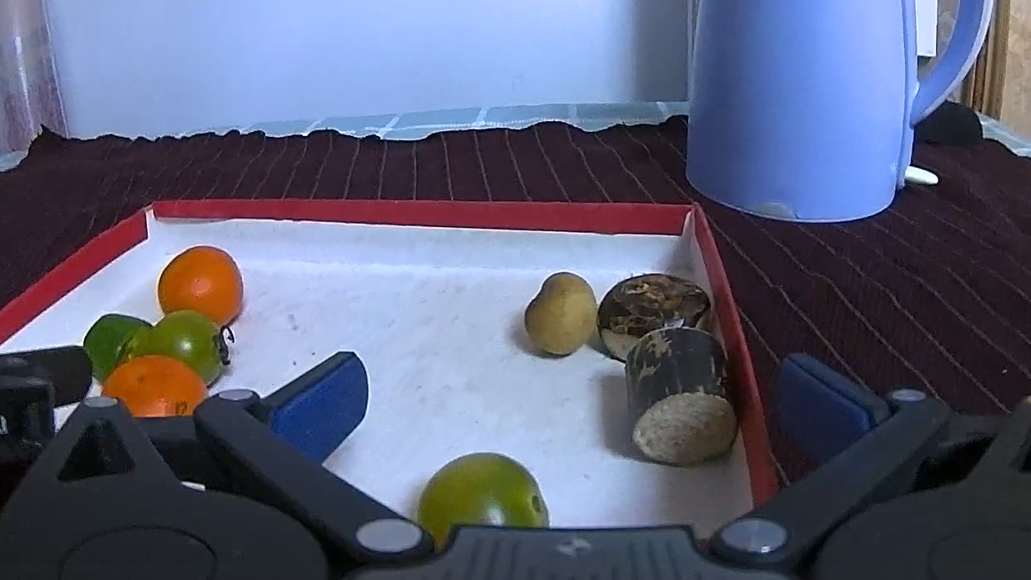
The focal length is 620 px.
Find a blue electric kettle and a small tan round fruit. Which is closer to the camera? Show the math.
Blue electric kettle: pixel (808, 99), depth: about 34.4 cm
Small tan round fruit: pixel (562, 315), depth: about 23.2 cm
Comparison: 23.2 < 34.4
Closer to the camera: small tan round fruit
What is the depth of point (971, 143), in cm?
47.2
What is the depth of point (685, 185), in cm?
42.1
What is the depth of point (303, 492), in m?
0.064
